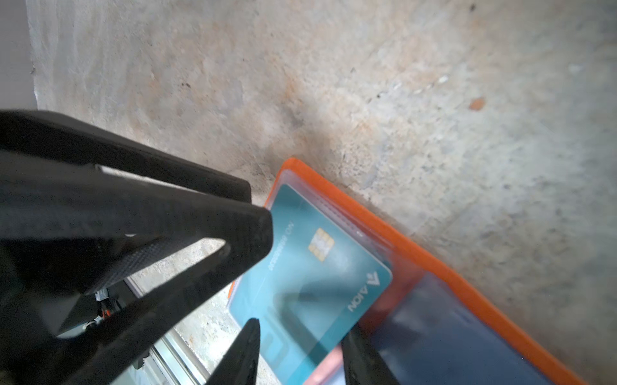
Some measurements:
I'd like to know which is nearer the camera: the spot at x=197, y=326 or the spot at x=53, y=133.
The spot at x=53, y=133.

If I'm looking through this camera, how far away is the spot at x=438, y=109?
Approx. 0.069 m.

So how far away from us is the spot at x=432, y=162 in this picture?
Approx. 0.072 m.

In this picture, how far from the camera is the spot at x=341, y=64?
Approx. 0.083 m.

